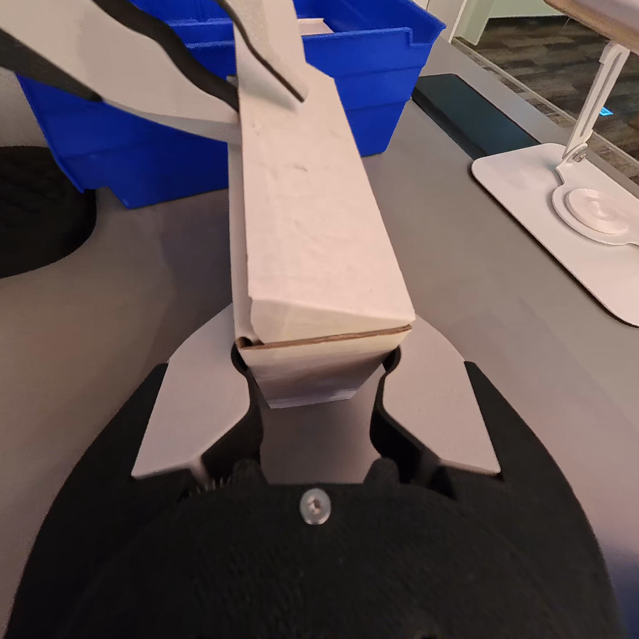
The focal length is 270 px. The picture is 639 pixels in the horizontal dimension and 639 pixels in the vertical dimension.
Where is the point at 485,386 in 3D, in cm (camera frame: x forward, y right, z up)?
(8.0, 5.0, -2.0)

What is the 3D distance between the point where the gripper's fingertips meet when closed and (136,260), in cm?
15.5

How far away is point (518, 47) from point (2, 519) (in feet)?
14.038

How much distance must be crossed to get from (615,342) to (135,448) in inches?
12.47

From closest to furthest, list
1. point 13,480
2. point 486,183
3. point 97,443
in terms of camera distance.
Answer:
point 97,443 → point 13,480 → point 486,183

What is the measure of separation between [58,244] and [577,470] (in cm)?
37.9

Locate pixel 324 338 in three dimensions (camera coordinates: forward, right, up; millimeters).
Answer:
(82, 2, -6)

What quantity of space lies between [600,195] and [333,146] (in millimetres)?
346

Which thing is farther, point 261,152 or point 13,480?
point 13,480

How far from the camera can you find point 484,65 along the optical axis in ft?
7.610

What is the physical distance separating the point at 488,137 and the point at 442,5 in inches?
130.40

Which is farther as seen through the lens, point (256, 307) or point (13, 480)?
point (13, 480)

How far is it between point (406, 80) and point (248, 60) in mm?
195

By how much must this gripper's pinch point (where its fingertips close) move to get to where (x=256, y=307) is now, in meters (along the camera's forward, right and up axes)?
(-0.077, -0.015, -0.004)

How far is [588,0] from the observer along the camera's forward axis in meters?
0.173

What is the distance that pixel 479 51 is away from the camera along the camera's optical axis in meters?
2.466

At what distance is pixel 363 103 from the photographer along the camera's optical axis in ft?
0.763

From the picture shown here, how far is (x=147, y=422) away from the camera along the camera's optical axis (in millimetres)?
70

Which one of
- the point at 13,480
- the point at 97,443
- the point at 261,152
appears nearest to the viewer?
the point at 97,443

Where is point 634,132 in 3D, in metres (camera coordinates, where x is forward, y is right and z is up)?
(2.003, 2.354, 1.394)

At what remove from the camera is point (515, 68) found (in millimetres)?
2374

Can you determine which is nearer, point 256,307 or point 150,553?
point 150,553

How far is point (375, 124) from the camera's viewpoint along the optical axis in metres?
0.259

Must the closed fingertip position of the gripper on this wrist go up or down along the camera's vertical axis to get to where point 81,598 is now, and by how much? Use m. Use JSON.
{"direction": "down", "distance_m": 0.048}

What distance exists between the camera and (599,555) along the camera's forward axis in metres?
0.047

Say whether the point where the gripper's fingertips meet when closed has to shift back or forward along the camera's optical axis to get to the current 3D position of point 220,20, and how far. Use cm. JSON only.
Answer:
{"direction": "forward", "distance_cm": 14.3}

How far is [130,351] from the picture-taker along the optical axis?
173mm
